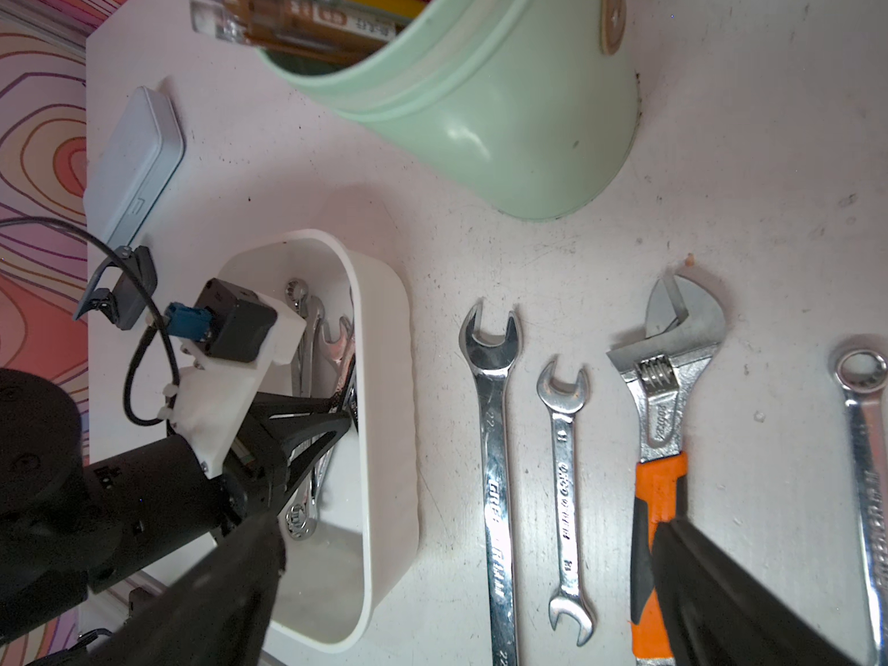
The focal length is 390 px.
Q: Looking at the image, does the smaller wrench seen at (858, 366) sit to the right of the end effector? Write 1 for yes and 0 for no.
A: 1
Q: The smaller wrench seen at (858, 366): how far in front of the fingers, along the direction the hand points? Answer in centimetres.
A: 8.3
